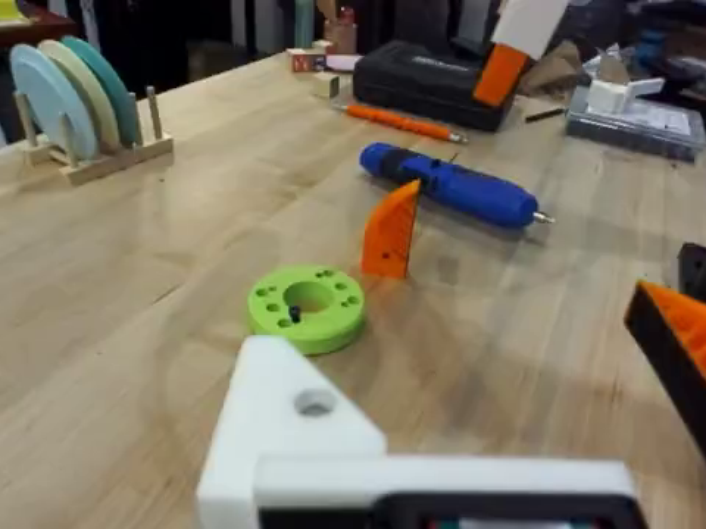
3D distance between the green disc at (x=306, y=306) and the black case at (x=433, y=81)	47.1 centimetres
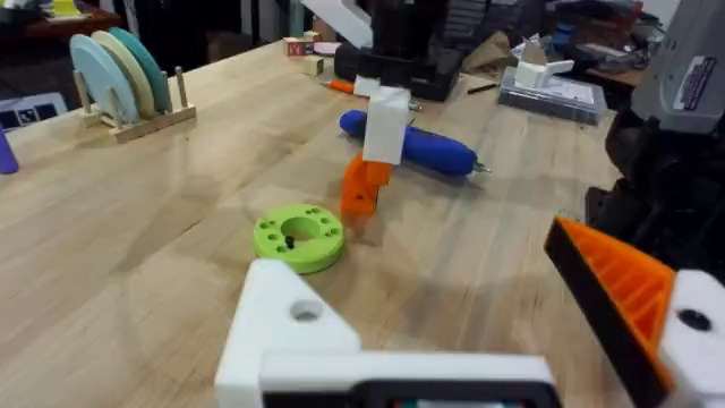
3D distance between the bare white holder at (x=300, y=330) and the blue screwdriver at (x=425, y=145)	45.0 centimetres
